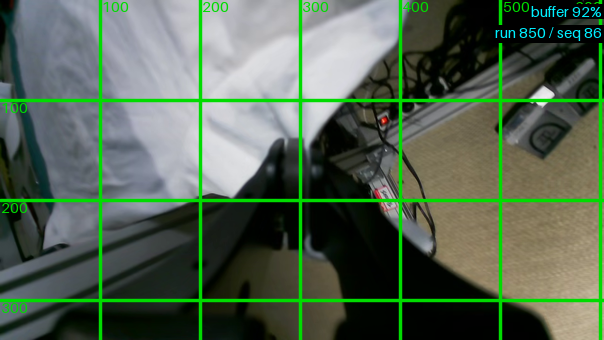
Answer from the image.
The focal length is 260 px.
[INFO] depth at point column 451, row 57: 618mm
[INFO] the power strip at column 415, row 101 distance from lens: 670mm
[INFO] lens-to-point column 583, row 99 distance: 510mm
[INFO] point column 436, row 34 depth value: 636mm
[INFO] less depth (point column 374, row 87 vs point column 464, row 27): Point column 464, row 27
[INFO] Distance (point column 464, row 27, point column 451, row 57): 66mm
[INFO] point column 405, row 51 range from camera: 676mm
